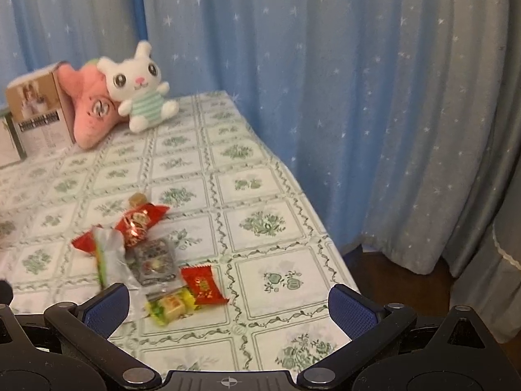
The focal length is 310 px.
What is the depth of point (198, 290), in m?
0.285
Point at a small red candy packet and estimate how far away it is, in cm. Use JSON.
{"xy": [198, 278], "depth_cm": 29.3}
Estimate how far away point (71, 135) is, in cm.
63.7
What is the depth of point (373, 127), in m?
0.879
